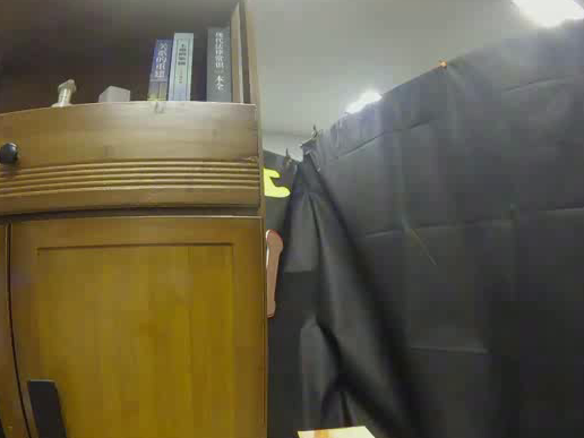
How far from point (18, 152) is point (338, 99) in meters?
1.863

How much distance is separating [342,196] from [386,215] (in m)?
0.286

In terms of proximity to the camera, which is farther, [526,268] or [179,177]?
[526,268]

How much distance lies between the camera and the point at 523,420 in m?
0.593

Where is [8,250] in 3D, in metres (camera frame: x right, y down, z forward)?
(-0.280, 0.019, 0.281)

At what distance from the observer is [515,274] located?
0.733 m

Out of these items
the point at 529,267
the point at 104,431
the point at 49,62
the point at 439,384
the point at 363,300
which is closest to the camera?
the point at 104,431

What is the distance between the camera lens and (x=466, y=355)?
0.787m

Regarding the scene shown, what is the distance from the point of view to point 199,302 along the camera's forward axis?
1.131 ft

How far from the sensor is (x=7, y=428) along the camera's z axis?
231 millimetres

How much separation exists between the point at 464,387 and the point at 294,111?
1656 millimetres

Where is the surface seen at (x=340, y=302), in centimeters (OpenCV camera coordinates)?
(18.0, 33.8, 127.9)

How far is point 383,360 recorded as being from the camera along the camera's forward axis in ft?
3.523

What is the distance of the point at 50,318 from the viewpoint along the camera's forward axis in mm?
284

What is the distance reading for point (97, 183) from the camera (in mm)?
328

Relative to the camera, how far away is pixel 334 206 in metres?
1.459

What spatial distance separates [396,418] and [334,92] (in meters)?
1.811

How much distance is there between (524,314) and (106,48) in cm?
108.6

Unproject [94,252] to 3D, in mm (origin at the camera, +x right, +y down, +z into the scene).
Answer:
(-192, 30, 315)

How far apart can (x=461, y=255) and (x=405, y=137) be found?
1.606 feet

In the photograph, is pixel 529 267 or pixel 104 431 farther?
pixel 529 267

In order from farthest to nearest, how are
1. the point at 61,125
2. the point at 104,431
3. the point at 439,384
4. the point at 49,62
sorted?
1. the point at 439,384
2. the point at 49,62
3. the point at 61,125
4. the point at 104,431
